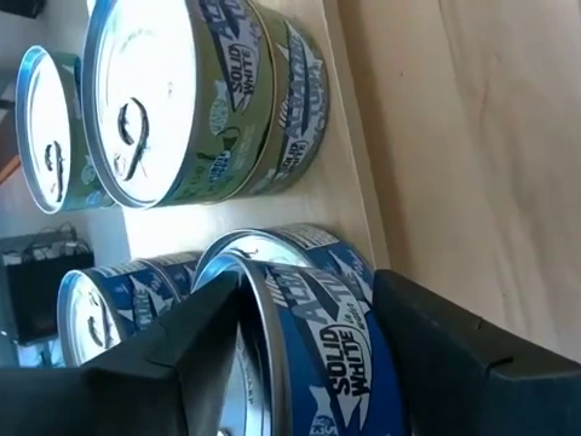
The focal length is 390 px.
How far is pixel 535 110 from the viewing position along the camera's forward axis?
0.15m

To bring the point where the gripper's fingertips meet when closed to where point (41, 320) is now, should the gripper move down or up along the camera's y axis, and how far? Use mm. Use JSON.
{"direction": "down", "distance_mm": 580}

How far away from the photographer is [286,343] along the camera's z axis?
0.275 feet

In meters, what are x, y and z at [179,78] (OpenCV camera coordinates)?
(-0.032, -0.040, 0.112)

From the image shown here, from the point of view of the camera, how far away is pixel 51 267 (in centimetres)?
232.4

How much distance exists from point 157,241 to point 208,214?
0.192ft

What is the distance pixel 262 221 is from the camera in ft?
0.61

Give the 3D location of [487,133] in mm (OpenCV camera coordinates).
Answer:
(79, -34, 160)

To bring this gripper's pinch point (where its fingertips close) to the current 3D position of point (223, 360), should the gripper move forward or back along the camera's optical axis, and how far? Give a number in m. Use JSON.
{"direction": "back", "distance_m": 0.026}

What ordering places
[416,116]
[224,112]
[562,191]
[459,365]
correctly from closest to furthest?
[459,365], [224,112], [562,191], [416,116]

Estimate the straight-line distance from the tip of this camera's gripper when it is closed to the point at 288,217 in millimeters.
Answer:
68

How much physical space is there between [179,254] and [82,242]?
275.6cm

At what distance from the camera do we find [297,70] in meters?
0.14

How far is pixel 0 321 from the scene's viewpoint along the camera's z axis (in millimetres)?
2143

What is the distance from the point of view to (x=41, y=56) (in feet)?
0.61

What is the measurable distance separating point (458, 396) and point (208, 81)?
0.316 ft

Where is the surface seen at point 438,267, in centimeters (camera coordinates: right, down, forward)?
(6.6, 2.2, 17.8)

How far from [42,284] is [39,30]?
6.263ft

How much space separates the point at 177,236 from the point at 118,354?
0.594 feet

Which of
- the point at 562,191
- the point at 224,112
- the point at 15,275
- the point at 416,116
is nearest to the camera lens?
the point at 224,112

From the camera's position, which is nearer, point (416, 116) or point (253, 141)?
point (253, 141)

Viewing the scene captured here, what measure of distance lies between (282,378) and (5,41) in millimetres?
4382

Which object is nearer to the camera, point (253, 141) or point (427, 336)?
point (427, 336)

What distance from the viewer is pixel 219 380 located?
8.1 centimetres

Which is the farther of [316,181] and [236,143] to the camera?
[316,181]

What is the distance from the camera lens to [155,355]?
0.194 ft

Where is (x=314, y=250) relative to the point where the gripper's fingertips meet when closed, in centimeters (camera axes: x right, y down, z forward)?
(0.2, -0.9, 2.4)
